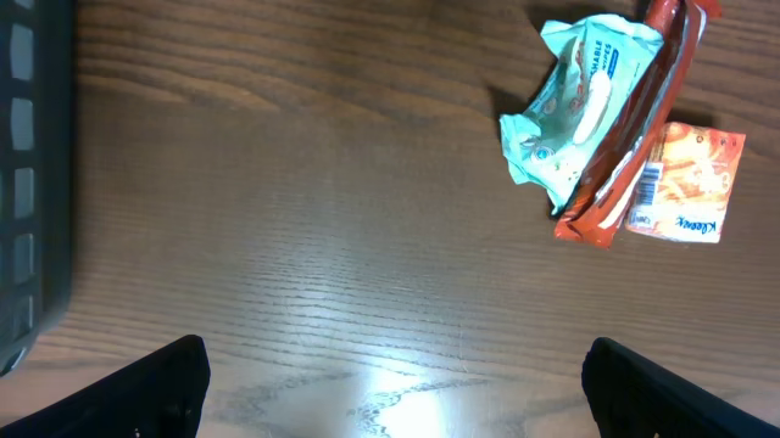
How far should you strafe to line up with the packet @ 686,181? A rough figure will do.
Right 19 centimeters.

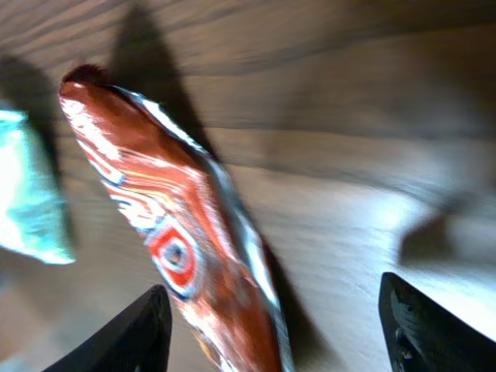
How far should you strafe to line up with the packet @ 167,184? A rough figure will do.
Left 4 centimeters.

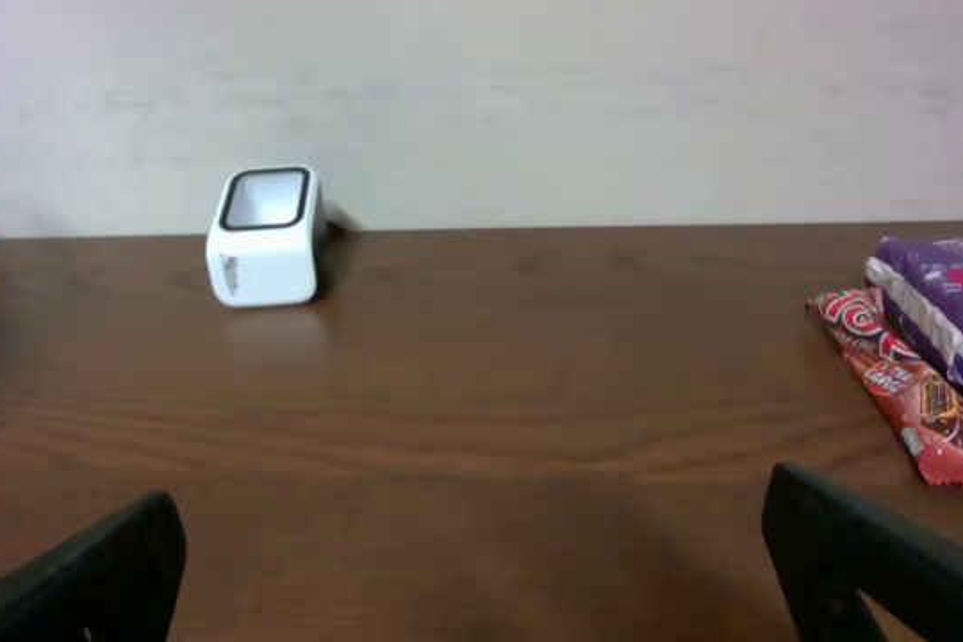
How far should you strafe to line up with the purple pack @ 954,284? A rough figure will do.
Right 30 centimeters.

